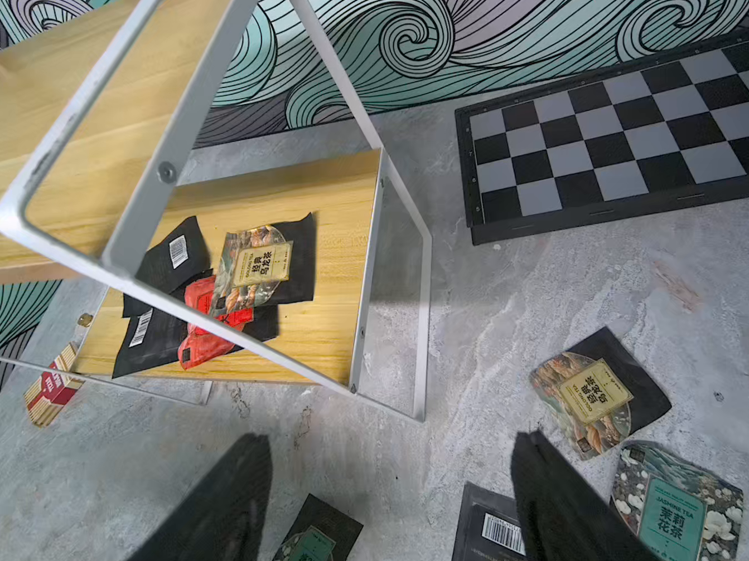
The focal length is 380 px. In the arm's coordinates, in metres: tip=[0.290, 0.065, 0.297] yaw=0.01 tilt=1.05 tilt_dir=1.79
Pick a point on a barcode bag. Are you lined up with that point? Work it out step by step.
Barcode bag: at (178, 260)
Spot straight below the gripper: (496, 476)
Gap right in the image ≈ -0.255 m
Gap up in the image ≈ 0.162 m
Image right, in the arm's axes = (cos(yaw), sin(yaw)) = (cos(0.01), sin(0.01)) = (1.000, 0.010)
Image up, in the arm's axes = (-sin(yaw), cos(yaw)) = (-0.010, 1.000)
Move = gap right × image right + gap up × image up = -0.255 × (1.000, 0.010) + 0.162 × (-0.010, 1.000) = (-0.257, 0.159) m
New position = tip + move = (0.290, 0.065) + (-0.257, 0.159) = (0.033, 0.224) m
Length of the move = √((-0.257)² + 0.159²) = 0.302 m
Lined up (within 0.02 m)? 0.302 ≥ 0.02, so no
